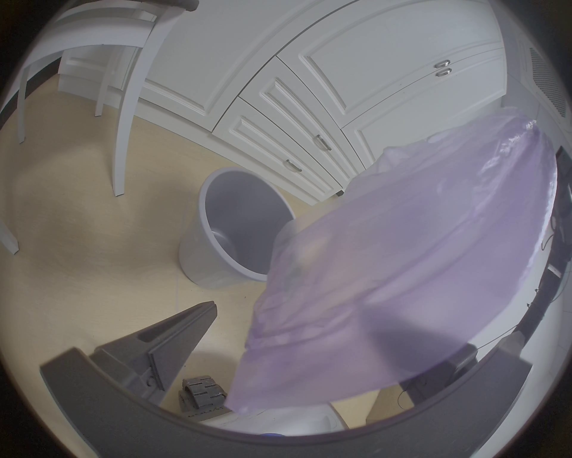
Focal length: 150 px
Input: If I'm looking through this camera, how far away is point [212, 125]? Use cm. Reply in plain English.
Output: The camera is 48.2 cm from point [212, 125].
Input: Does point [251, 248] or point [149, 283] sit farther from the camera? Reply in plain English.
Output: It's point [251, 248].
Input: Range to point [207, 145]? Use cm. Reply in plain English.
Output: Roughly 55.8 cm from the viewpoint.
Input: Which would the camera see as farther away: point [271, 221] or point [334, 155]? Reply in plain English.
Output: I think point [334, 155].
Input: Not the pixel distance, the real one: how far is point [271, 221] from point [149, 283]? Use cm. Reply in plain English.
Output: It's about 32.9 cm.
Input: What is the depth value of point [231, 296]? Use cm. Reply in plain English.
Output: It's roughly 40.4 cm from the lens.
